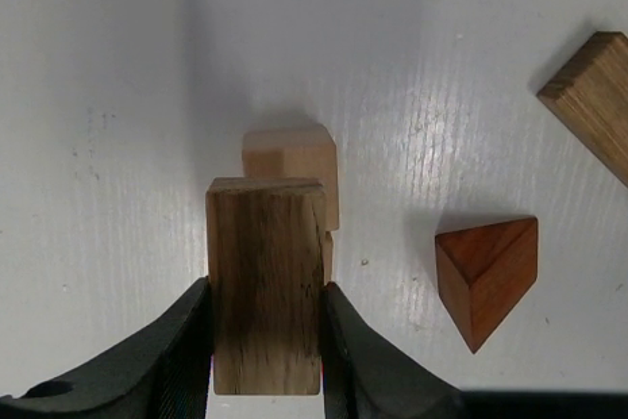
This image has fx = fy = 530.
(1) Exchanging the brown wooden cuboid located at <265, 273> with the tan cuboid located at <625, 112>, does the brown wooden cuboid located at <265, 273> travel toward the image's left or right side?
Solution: Right.
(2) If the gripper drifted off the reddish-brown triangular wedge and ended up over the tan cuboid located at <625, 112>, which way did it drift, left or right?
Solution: Right.
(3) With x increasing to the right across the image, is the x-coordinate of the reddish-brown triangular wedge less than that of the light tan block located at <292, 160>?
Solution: No.
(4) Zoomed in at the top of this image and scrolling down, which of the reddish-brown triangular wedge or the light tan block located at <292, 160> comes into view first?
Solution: The light tan block.
